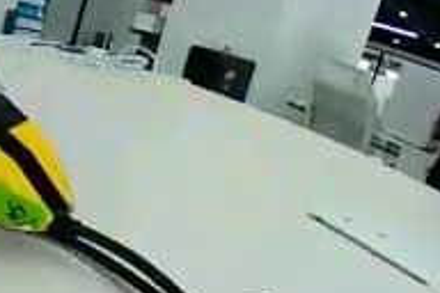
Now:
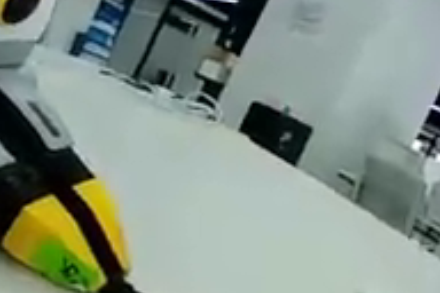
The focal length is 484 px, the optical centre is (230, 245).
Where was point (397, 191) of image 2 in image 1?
[348, 111]
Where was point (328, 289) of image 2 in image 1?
[279, 212]
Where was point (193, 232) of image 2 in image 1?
[134, 178]
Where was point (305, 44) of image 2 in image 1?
out of view
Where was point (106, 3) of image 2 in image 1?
out of view
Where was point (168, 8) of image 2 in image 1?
out of view
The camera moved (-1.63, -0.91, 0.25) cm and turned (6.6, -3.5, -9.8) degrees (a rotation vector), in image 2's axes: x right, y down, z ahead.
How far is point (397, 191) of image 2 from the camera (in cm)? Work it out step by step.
Same point in image 1: (348, 111)
Lens distortion: too large to triangulate
Estimated depth: about 236.2 cm
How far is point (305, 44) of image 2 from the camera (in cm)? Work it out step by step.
Same point in image 1: out of view, so can't triangulate
Estimated depth: about 279.7 cm
